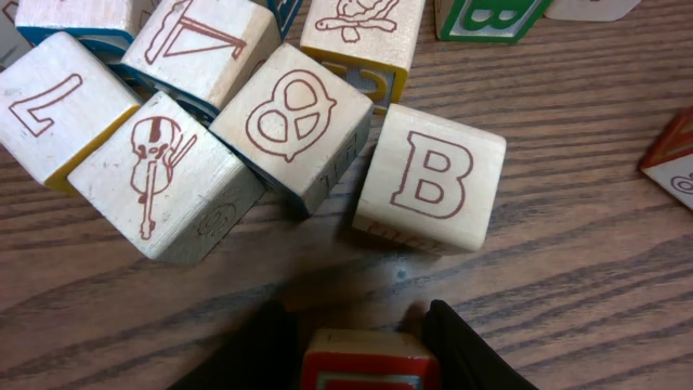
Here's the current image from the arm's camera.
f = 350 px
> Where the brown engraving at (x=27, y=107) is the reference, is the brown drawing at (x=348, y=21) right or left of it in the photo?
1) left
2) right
2) right
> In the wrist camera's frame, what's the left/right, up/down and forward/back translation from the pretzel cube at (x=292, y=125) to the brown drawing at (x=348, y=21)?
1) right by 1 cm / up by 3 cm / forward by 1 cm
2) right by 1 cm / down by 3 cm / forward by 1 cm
1) right by 1 cm / up by 3 cm / forward by 1 cm
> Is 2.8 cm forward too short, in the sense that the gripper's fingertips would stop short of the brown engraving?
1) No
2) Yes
1) No
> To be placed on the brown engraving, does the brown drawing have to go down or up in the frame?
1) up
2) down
2) down
